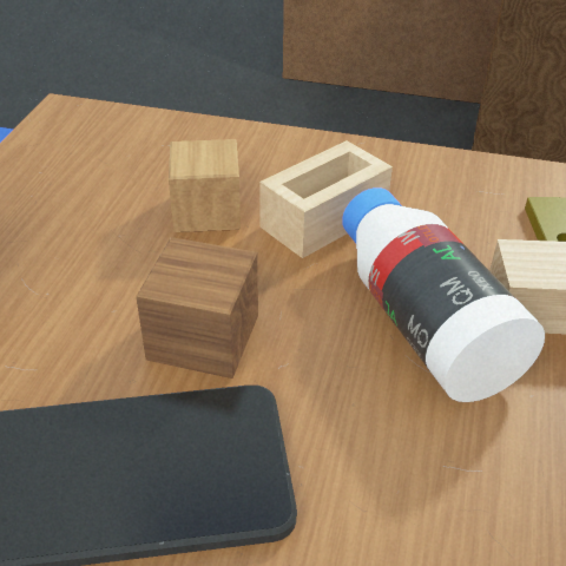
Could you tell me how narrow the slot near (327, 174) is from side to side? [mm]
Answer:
18
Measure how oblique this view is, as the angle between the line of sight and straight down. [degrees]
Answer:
48
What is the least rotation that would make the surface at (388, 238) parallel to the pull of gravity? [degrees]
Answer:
53
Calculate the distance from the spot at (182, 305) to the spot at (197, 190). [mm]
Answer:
103
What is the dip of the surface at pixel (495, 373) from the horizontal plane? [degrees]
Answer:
90
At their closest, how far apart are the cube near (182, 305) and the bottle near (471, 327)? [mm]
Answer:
50
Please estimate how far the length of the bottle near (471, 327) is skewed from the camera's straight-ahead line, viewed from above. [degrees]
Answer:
24
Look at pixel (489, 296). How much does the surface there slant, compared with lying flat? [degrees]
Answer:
6
